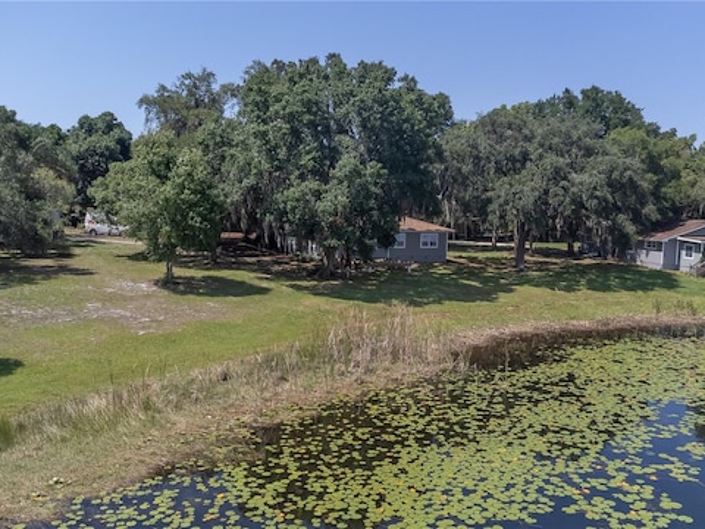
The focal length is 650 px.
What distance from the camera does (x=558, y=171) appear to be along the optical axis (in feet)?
120

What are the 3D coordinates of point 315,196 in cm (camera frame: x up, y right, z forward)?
(321, -175, 3070)

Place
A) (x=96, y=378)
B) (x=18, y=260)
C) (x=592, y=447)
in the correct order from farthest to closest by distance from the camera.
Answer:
(x=18, y=260) → (x=96, y=378) → (x=592, y=447)

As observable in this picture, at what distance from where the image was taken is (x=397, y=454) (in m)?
12.3

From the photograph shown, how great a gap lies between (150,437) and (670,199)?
148 feet

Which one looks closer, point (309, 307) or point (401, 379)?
point (401, 379)

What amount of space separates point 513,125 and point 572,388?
29.6m

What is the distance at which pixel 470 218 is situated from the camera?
56.0 m

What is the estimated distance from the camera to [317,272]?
1405 inches

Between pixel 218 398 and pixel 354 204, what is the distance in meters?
16.6

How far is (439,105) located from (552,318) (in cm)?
1877

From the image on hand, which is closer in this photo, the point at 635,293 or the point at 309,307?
the point at 309,307

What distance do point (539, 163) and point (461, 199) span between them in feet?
39.2

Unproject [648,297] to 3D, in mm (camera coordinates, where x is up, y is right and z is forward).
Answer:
(-1662, 14893, 32171)

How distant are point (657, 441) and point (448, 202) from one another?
38443 millimetres

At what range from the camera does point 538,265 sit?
4345cm

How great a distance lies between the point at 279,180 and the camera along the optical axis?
33.4 metres

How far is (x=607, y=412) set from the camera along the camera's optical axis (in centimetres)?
1498

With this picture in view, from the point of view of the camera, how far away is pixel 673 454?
1244 centimetres

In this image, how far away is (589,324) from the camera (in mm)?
26028

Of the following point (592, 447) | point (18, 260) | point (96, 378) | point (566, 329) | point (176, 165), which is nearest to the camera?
point (592, 447)

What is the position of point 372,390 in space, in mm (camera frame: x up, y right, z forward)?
(-3172, 505, 16463)

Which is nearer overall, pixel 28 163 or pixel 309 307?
pixel 309 307
